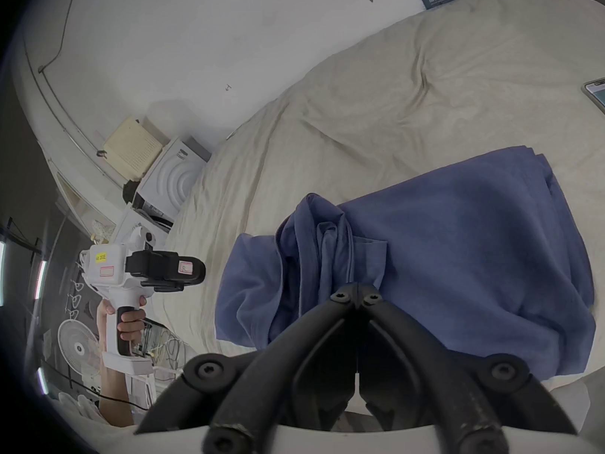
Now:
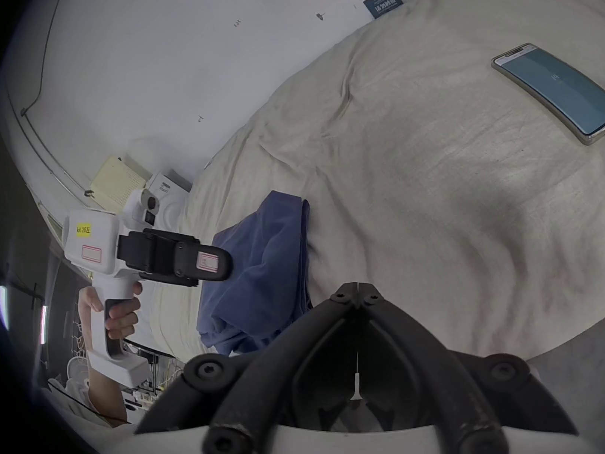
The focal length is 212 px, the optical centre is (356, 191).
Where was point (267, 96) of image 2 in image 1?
[303, 72]
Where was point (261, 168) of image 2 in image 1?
[307, 147]
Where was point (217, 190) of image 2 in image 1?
[245, 165]
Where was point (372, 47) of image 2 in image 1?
[440, 37]
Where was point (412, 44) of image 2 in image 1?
[491, 43]
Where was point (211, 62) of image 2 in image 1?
[247, 30]
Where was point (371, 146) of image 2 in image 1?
[468, 147]
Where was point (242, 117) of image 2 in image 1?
[273, 91]
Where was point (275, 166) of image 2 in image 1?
[329, 148]
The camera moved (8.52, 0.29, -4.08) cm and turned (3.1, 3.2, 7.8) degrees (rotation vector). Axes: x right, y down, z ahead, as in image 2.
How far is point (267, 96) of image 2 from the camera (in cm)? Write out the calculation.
In image 1: (303, 72)
Lens distortion: too large to triangulate
Estimated depth ~ 109.9 cm
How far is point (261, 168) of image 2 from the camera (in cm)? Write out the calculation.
In image 1: (307, 147)
Lens distortion: too large to triangulate
Estimated depth ~ 44.3 cm
